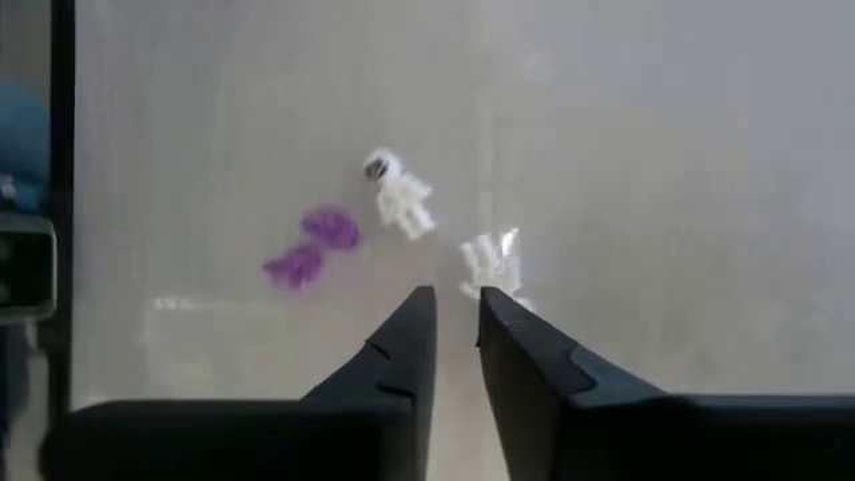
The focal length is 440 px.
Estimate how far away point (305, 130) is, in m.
0.174
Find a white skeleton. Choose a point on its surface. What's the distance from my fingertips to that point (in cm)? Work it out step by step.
Where the fingertips would meet: pixel (466, 312), depth ≈ 10.9 cm
White skeleton: pixel (402, 194), depth ≈ 15.3 cm
Forward = object depth − fingertip depth = 15.3 − 10.9 = 4.4 cm
Right of the fingertips ≈ -1.8 cm
Down from the fingertips ≈ -3.4 cm
Straight-line distance = √(forward² + right² + down²) = √(4.4² + (-1.8)² + (-3.4)²) = 5.8 cm
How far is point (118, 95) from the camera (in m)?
0.208
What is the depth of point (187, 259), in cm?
19.0
